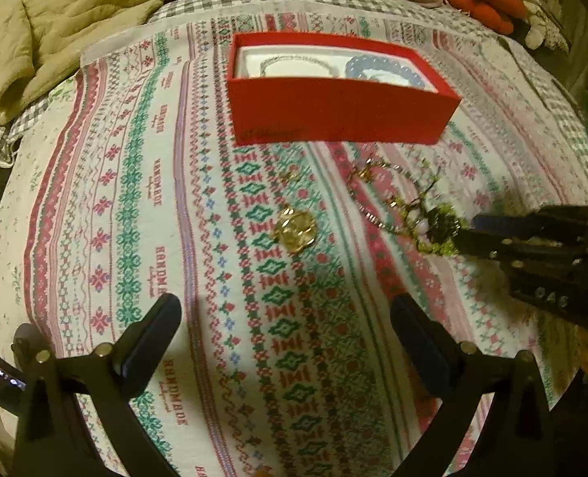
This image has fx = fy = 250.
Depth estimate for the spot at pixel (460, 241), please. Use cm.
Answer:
14.5 cm.
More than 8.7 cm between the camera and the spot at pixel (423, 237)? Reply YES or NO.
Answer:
YES.
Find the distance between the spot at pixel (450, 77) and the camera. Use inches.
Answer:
9.8 in.
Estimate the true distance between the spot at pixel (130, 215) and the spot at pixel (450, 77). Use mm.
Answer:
415 mm.
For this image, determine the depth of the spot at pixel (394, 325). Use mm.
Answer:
106 mm.
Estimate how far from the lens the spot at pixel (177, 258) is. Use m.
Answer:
0.141 m.
